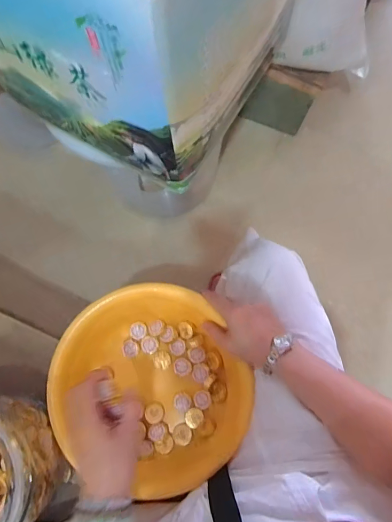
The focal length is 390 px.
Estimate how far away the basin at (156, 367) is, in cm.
59.1
